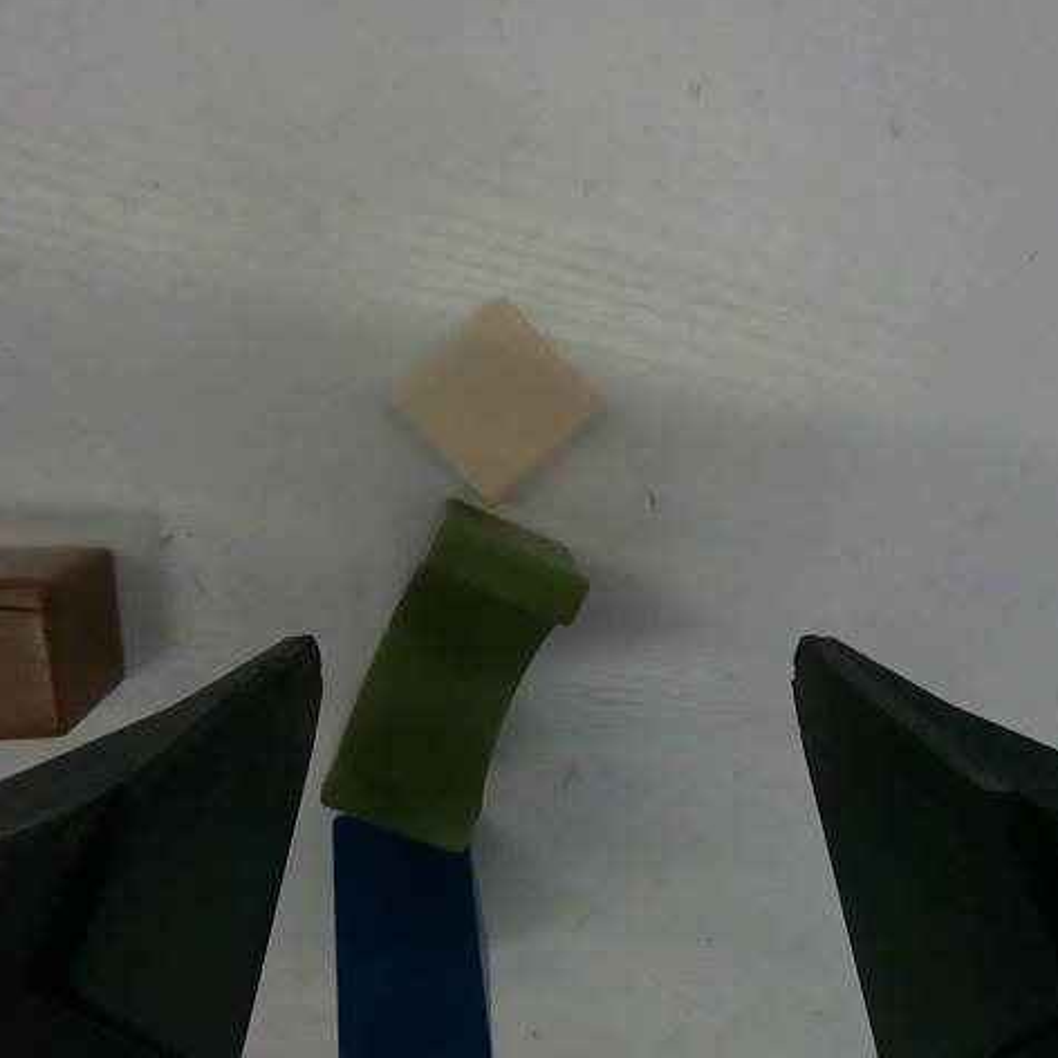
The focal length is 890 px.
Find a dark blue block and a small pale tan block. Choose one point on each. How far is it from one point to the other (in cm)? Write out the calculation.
Dark blue block: pixel (409, 947), depth ≈ 18.2 cm
Small pale tan block: pixel (498, 400), depth ≈ 17.0 cm
Offset across the image ≈ 11.3 cm
Depth offset = 18.2 - 17.0 = 1.2 cm
Straight-line distance = √(offset across the image² + depth offset²) = √(11.3² + 1.2²) = 11.4 cm
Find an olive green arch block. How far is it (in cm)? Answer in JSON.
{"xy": [453, 678], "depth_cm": 16.6}
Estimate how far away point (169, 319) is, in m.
0.17
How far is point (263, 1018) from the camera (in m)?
0.20
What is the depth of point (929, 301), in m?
0.19
